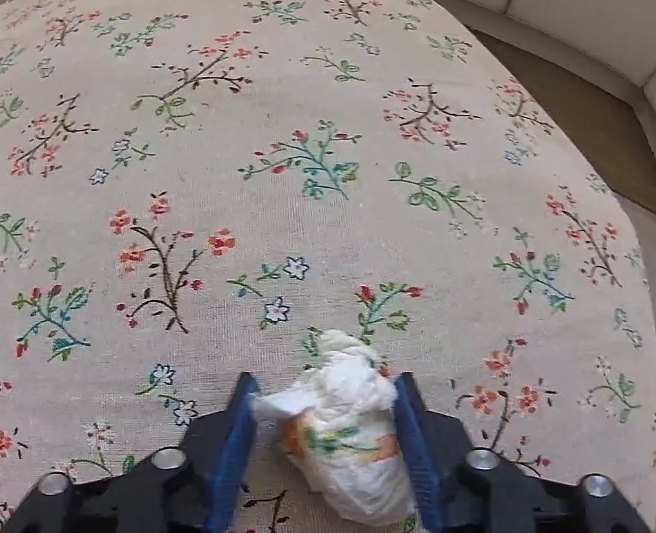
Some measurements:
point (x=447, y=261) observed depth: 6.1 inches
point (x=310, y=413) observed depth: 4.1 inches
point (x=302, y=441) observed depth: 4.0 inches
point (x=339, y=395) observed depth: 4.1 inches
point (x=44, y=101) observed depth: 6.7 inches
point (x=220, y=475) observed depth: 2.9 inches
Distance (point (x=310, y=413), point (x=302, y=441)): 0.3 inches
